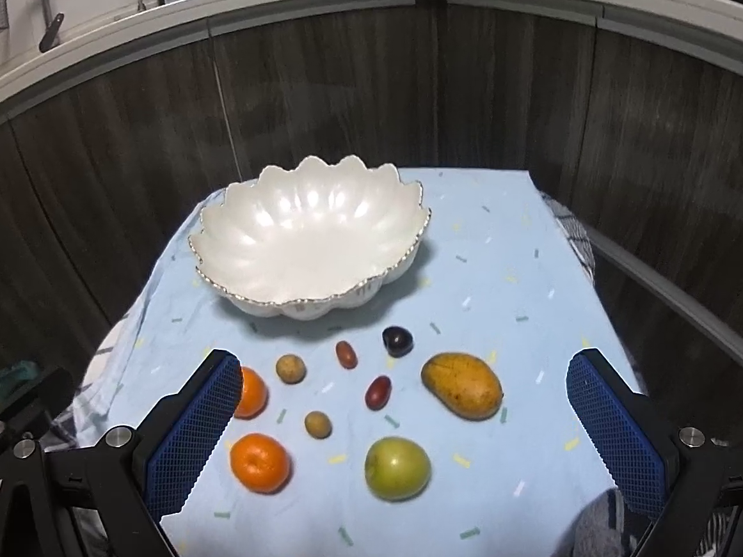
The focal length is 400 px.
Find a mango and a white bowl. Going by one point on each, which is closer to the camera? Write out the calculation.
Mango: at (462, 385), depth ≈ 29.8 cm
White bowl: at (308, 241), depth ≈ 50.3 cm
Comparison: 29.8 < 50.3
Closer to the camera: mango
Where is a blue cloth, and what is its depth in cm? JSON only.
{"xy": [500, 282], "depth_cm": 43.3}
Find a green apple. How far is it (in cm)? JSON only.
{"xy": [398, 468], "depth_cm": 23.5}
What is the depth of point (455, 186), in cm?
60.7
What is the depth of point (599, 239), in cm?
56.9
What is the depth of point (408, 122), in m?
0.82
